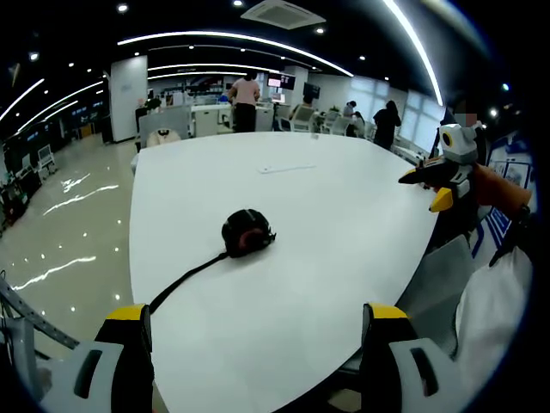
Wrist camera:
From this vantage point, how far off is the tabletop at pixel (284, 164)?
About 0.729m
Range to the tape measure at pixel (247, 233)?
About 0.313m
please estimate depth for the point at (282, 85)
About 3.272m
